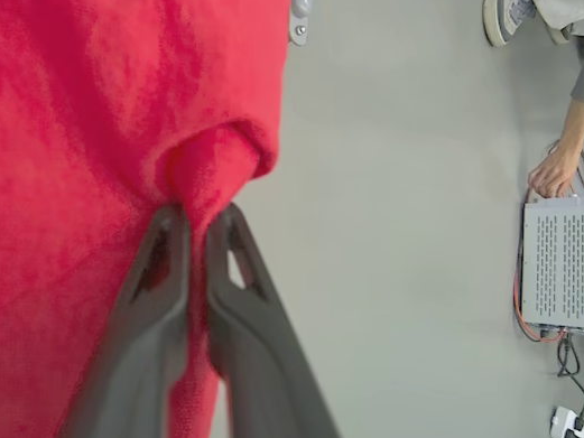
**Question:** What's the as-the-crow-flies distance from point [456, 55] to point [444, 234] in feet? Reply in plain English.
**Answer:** Measured in 3D, the distance from point [456, 55] to point [444, 234] is 1.5 ft.

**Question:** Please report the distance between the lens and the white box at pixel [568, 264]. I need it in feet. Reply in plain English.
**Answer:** From the lens, the white box at pixel [568, 264] is about 5.2 ft away.

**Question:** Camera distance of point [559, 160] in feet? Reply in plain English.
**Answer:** From the look of it, point [559, 160] is 5.3 ft from the camera.

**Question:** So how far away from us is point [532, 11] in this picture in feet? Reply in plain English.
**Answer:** The photo places point [532, 11] at a depth of 5.5 ft.

